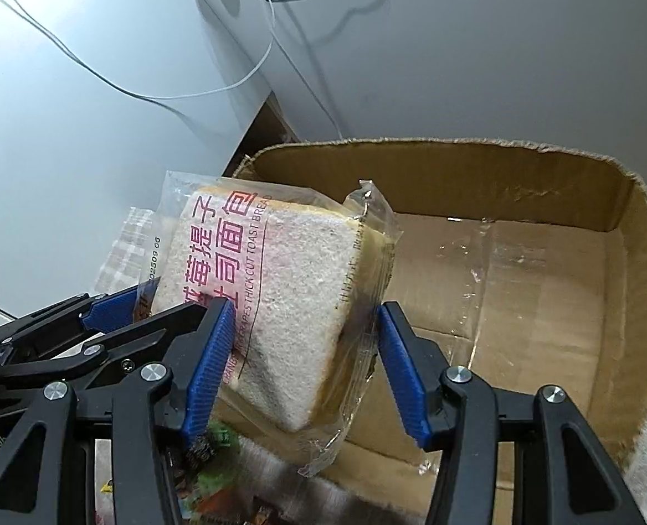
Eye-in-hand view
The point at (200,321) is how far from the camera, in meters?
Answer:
0.126 meters
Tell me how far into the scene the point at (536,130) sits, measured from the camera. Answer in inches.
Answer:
20.1 inches
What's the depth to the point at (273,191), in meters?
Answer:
0.124 meters
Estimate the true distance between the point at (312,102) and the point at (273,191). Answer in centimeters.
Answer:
62.8 centimeters
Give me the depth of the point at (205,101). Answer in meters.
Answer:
0.534 meters
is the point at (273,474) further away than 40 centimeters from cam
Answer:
No
